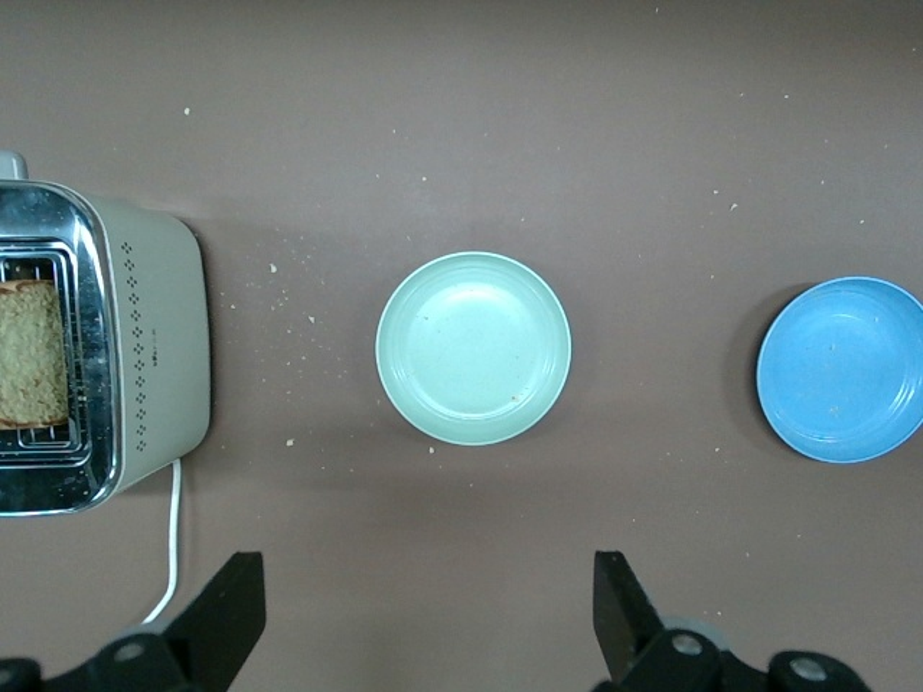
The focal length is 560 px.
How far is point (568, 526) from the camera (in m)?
0.612
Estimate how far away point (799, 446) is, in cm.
58.5
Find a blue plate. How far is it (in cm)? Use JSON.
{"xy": [841, 356], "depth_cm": 59.0}
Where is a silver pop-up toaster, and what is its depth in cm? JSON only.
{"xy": [123, 265], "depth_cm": 42.3}
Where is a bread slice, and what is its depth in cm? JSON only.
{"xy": [33, 371], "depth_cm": 39.7}
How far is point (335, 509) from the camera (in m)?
0.605
